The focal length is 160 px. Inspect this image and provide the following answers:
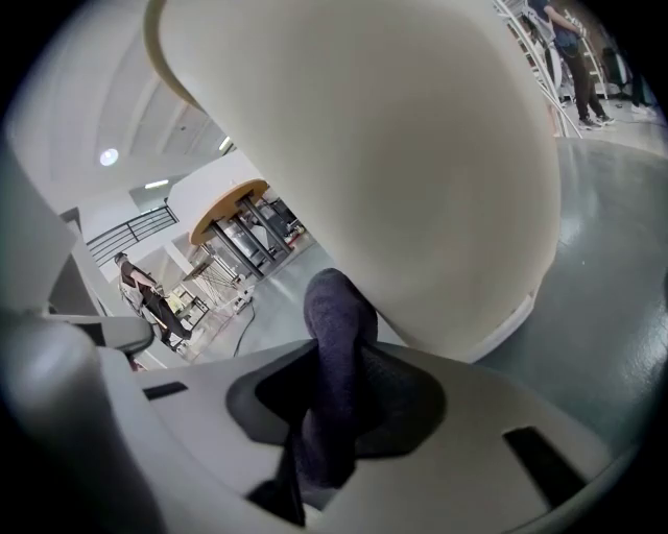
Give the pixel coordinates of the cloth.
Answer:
[335,365]

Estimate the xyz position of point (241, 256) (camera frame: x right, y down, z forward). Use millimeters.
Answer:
(-928, -57, 1428)

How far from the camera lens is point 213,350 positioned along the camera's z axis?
2.525 feet

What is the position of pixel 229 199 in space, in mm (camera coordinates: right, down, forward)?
(-896, -525, 1133)

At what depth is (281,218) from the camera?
6.911 ft

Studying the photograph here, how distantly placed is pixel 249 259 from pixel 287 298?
2.117 meters

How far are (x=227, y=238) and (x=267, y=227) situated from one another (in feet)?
1.366

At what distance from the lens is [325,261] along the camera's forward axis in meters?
0.733

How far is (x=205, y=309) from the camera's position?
154.55 inches

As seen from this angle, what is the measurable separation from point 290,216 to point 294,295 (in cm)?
189.3

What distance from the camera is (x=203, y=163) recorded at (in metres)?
5.164

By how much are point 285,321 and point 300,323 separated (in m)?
0.093

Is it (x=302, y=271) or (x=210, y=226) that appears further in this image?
(x=210, y=226)

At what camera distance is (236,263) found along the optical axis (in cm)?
247.5

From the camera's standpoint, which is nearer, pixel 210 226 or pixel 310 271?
pixel 310 271

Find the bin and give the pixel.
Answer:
(397,156)

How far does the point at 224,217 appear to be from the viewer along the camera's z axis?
139.5cm

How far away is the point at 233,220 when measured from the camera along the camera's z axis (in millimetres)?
1654

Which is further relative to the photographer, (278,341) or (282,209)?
(282,209)
